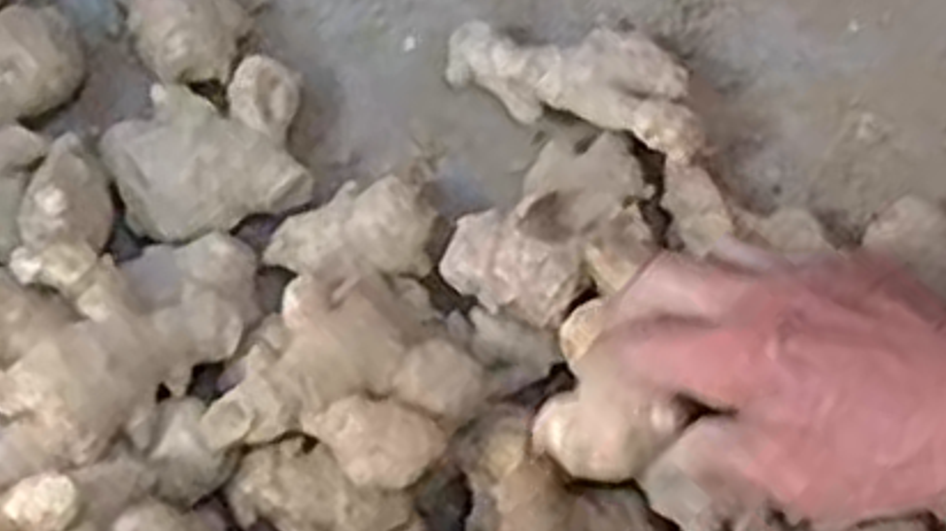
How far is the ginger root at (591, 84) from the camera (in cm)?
62.3
